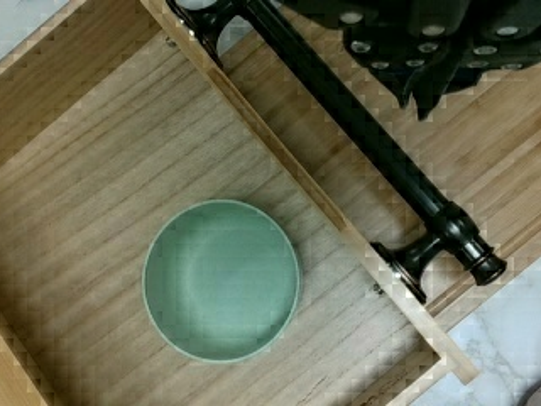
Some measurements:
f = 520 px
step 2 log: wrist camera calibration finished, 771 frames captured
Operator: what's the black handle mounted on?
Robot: The black handle is attached to the wooden side of the tray or drawer.
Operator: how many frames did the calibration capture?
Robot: 771 frames
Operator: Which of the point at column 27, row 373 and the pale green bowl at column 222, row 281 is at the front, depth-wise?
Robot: The point at column 27, row 373
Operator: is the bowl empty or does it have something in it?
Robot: empty
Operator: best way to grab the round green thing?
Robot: pinch it by the rim
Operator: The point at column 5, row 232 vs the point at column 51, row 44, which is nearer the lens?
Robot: The point at column 51, row 44
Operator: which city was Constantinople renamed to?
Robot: Constantinople is now called Istanbul.
